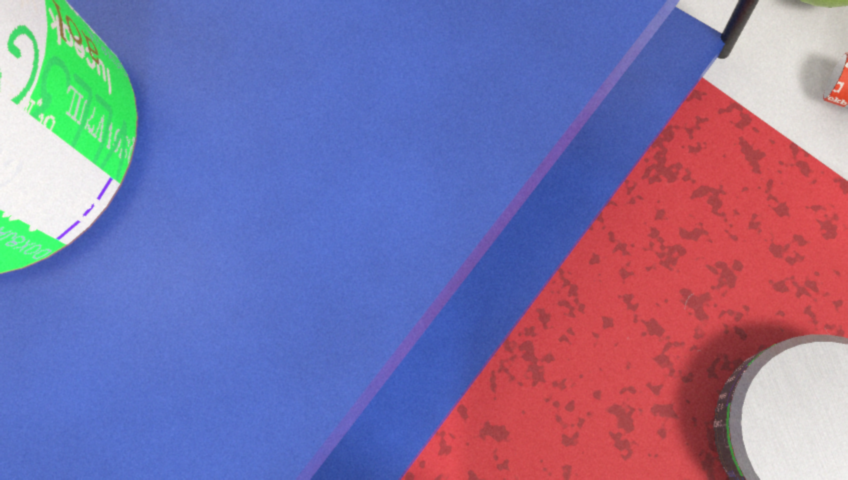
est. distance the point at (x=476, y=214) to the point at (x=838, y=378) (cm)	23.2
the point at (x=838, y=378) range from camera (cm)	34.5
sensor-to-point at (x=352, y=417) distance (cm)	19.4
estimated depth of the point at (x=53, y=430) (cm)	19.1
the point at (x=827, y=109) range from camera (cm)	41.9
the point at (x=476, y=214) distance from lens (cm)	19.7
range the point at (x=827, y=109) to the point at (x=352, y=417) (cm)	34.0
